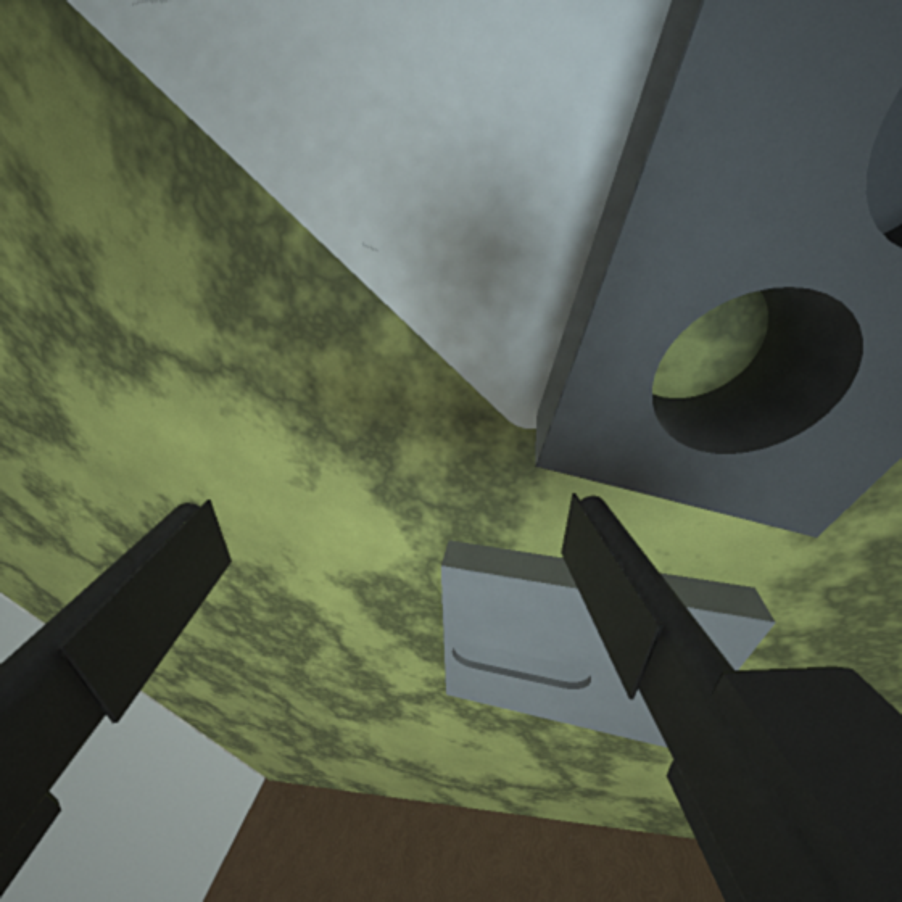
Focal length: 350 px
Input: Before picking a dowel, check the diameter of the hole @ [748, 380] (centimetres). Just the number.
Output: 4.4
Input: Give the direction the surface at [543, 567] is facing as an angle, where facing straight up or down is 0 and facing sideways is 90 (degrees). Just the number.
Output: 90
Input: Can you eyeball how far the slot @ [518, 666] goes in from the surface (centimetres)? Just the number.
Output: 0.4
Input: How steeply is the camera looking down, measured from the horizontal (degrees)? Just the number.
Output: 56
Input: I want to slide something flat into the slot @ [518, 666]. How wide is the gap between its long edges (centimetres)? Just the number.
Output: 2.8
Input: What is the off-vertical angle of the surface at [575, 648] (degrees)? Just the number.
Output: 90
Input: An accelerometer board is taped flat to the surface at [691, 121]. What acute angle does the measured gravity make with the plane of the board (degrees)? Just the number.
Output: 90
